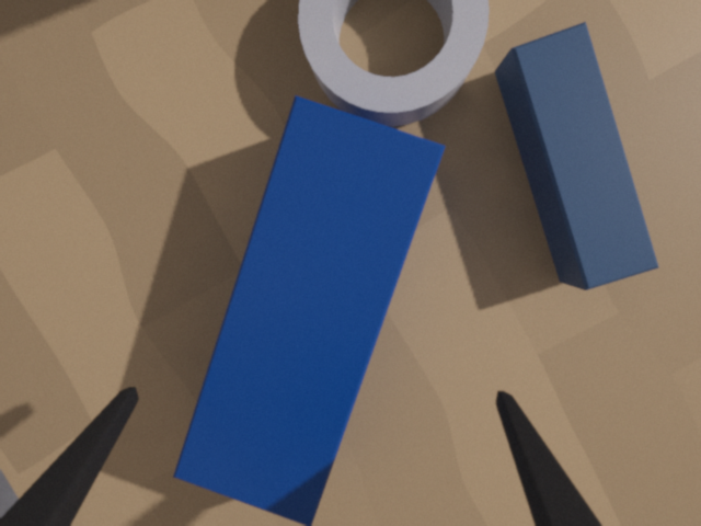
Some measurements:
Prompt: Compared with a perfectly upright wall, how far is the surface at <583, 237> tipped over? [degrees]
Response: 90

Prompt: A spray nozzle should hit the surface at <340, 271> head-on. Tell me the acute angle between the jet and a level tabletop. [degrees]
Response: 90

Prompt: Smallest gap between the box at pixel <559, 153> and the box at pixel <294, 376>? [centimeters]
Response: 2.6

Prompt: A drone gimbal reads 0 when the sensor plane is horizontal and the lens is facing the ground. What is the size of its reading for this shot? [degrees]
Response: 6

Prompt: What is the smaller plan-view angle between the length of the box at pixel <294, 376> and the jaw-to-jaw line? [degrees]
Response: 71

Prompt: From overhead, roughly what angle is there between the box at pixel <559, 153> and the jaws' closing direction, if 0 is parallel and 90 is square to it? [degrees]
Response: 71

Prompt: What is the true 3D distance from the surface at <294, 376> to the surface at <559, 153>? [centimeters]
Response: 9.0

